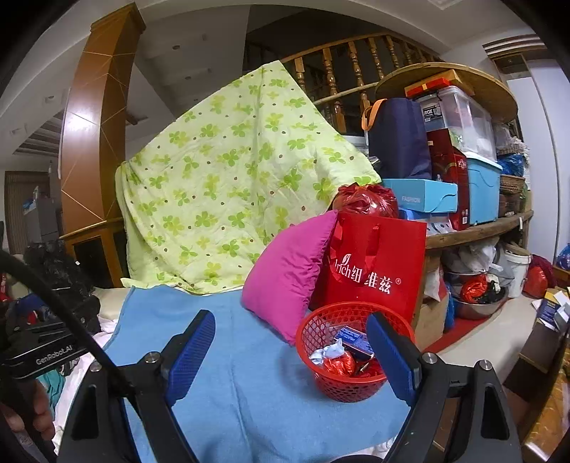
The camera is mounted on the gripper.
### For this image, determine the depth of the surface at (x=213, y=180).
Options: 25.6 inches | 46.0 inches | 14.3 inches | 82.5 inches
46.0 inches

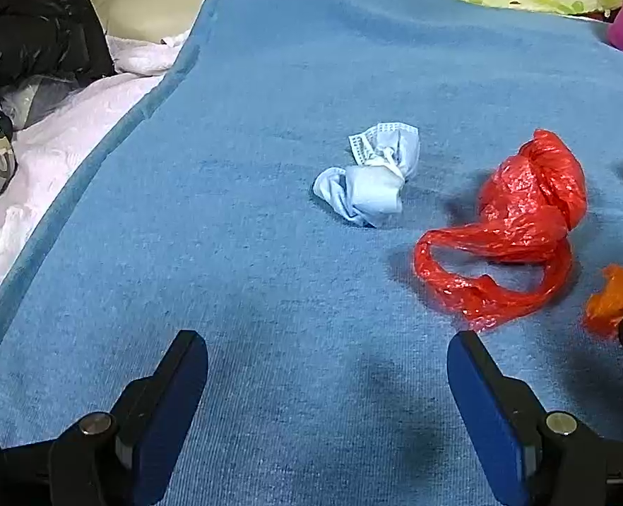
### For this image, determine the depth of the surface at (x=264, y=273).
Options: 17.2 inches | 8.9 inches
8.9 inches

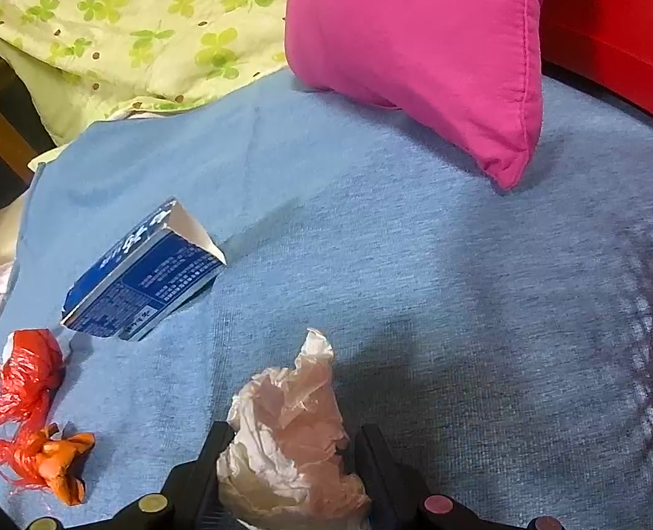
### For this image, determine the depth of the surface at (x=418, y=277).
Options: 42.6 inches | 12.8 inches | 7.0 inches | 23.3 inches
7.0 inches

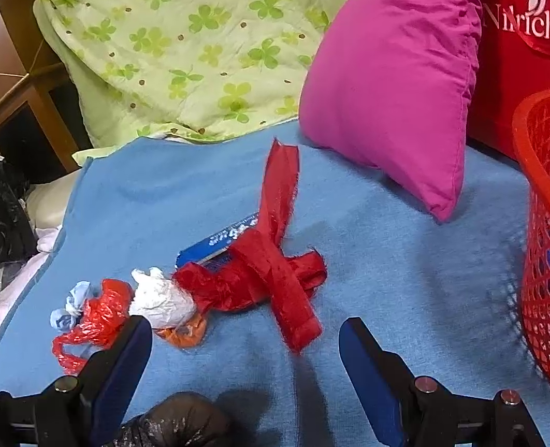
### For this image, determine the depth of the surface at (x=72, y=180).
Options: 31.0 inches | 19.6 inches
31.0 inches

